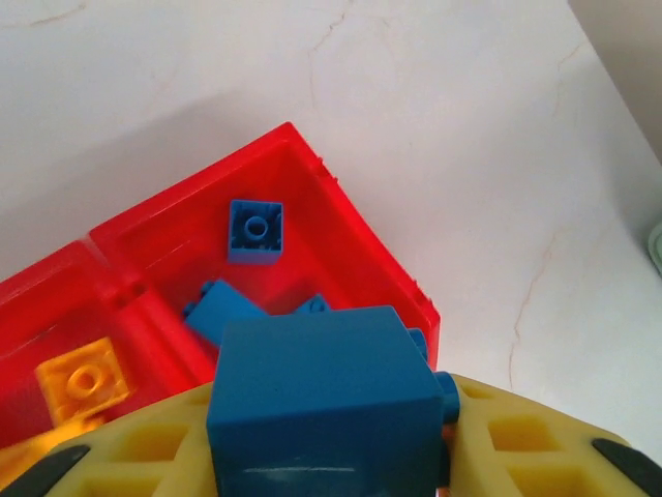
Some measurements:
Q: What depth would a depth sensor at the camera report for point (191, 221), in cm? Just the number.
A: 23.7
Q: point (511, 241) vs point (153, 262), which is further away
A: point (511, 241)
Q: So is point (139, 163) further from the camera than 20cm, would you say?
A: Yes
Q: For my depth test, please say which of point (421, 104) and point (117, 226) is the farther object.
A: point (421, 104)
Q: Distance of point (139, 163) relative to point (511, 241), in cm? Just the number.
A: 30.5
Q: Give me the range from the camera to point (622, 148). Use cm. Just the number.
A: 43.2
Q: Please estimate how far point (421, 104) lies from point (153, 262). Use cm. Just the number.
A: 26.0
